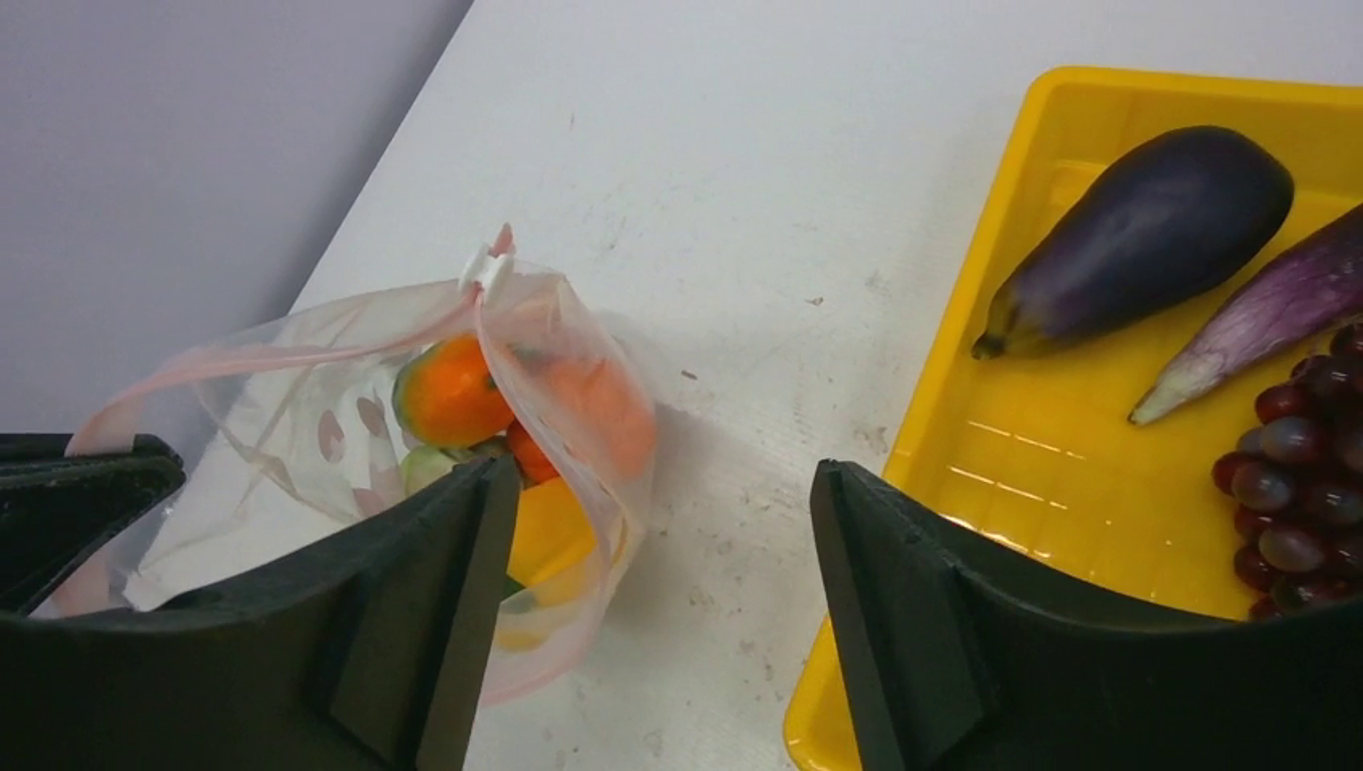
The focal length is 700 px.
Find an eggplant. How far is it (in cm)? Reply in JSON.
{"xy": [1180, 209], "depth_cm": 30.7}
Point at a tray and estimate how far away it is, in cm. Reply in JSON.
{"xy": [1085, 489], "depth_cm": 34.6}
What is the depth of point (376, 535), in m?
0.095
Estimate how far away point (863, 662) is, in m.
0.111
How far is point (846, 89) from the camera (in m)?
0.484
